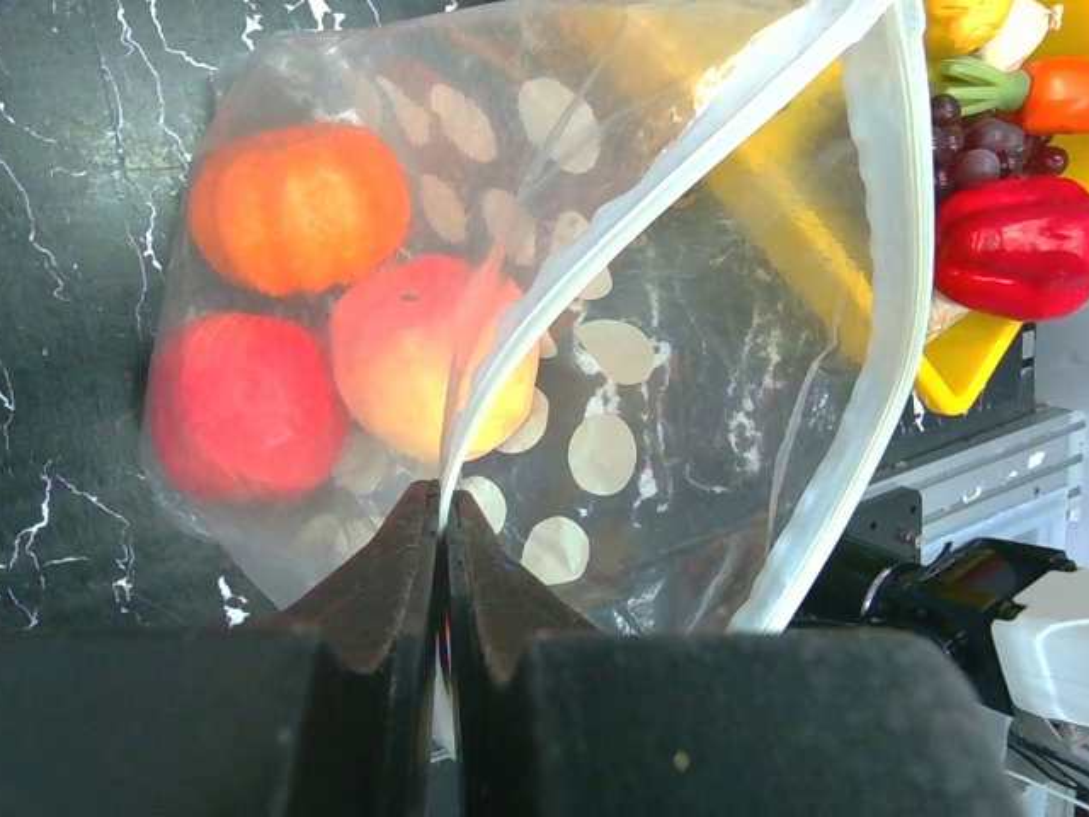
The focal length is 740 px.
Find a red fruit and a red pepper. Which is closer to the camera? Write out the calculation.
Red fruit: at (245, 409), depth ~ 27.5 cm
Red pepper: at (1033, 239), depth ~ 38.7 cm
Compare the depths: 27.5 < 38.7
Closer to the camera: red fruit
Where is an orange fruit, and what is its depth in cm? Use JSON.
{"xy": [296, 205], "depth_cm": 26.7}
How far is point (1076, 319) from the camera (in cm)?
57.0
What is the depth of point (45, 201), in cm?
29.2
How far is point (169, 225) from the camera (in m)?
0.312
